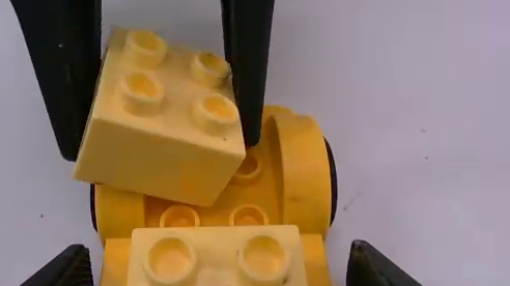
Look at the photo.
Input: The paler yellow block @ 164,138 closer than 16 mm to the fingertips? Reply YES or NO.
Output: NO
